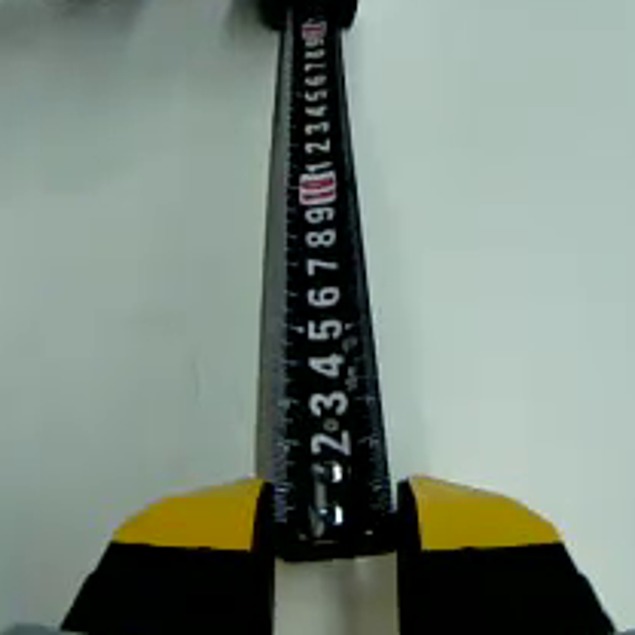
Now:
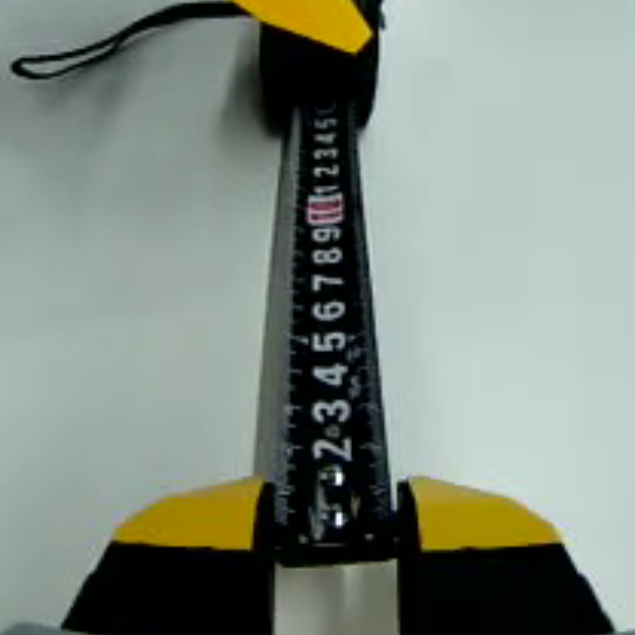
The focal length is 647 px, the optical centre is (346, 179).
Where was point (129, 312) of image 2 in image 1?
[154, 159]
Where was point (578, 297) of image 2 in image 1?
[537, 140]
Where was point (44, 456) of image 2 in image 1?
[82, 271]
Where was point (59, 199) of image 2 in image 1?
[86, 84]
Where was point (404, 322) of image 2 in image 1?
[389, 156]
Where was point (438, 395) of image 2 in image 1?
[420, 207]
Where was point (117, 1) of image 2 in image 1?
out of view
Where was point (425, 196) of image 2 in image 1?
[404, 69]
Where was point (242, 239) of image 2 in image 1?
[249, 103]
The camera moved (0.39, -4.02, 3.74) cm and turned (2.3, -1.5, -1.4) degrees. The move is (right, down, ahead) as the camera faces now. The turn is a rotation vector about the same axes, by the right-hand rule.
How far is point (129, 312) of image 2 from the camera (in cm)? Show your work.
In image 1: (154, 159)
Lens distortion: too large to triangulate
Estimated depth ≈ 18.5 cm
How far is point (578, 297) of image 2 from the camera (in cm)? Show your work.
In image 1: (537, 140)
Lens distortion: too large to triangulate
Estimated depth ≈ 19.0 cm
